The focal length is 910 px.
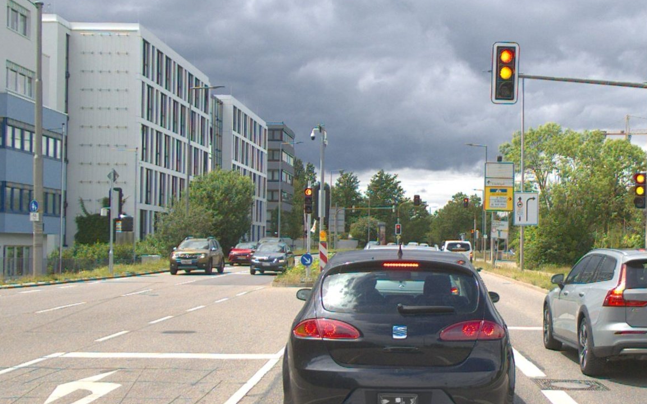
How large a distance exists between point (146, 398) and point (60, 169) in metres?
57.9

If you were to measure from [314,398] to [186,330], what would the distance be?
32.9 feet

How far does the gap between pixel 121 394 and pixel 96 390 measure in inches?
20.8

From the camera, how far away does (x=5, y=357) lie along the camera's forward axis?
41.2 ft

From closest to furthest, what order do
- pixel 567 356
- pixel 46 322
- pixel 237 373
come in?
pixel 237 373
pixel 567 356
pixel 46 322

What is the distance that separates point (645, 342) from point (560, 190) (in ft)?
232

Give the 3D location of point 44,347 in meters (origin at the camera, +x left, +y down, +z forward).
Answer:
(4.05, 2.03, 13.62)

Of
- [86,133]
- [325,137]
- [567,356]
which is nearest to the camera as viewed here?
[567,356]

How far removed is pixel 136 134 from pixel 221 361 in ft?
230

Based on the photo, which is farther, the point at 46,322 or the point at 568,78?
the point at 568,78

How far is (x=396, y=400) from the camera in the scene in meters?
6.27

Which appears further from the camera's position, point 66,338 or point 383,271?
point 66,338

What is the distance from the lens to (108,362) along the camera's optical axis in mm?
11740

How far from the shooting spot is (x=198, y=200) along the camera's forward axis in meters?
60.9

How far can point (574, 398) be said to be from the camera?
29.1ft

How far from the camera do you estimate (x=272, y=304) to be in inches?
882

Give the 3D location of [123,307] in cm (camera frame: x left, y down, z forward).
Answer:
(465, 237, 2177)

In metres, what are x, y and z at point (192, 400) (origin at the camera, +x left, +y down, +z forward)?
(1.26, 1.84, 8.89)

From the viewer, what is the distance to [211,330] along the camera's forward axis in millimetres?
16017

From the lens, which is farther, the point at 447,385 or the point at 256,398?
the point at 256,398

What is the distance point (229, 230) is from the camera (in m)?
62.1

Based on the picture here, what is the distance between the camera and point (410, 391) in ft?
20.4

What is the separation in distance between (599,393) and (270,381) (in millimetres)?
3551
